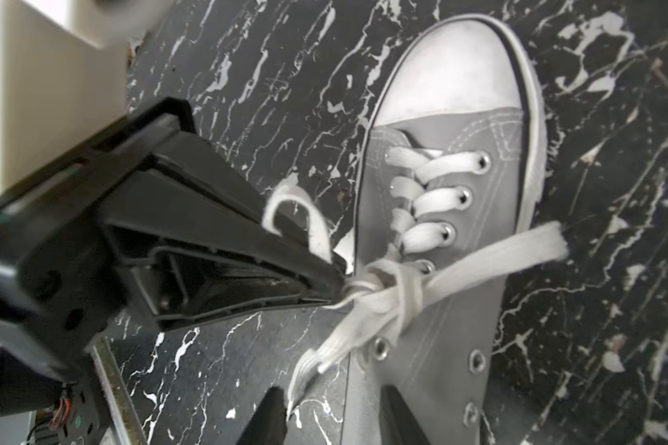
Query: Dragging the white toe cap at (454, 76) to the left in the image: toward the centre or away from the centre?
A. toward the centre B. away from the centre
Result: A. toward the centre
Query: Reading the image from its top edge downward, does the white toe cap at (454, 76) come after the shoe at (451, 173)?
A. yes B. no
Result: B. no
